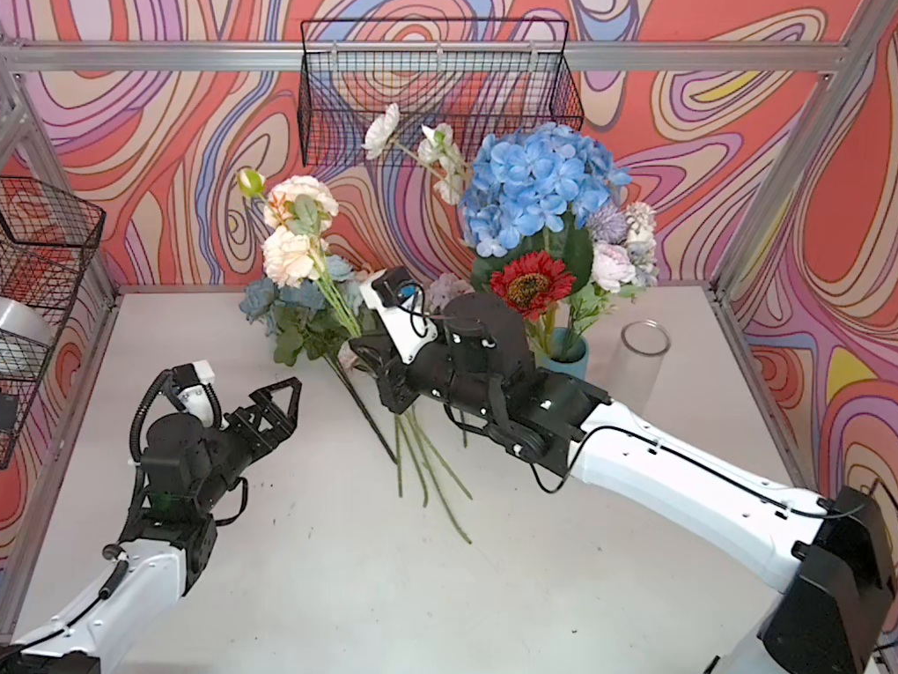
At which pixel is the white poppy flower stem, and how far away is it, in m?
(435, 151), 0.807 m
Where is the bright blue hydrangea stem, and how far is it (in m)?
(530, 178), 0.673 m
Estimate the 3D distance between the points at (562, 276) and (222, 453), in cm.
44.3
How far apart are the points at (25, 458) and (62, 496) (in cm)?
10.0
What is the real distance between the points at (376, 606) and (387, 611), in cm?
1.7
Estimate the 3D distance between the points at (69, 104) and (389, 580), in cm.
85.5
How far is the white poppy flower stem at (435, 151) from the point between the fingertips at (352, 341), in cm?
26.6
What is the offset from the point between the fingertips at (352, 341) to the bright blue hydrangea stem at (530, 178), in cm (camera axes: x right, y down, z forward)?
18.9, -16.9, -7.0
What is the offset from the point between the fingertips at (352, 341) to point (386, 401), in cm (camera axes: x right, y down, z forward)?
4.0, 6.4, -6.8
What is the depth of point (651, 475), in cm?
50.9
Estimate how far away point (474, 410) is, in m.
0.618
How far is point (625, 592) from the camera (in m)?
0.867
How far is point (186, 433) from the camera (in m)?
0.659
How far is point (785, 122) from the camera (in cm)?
104.2
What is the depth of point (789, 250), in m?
1.097
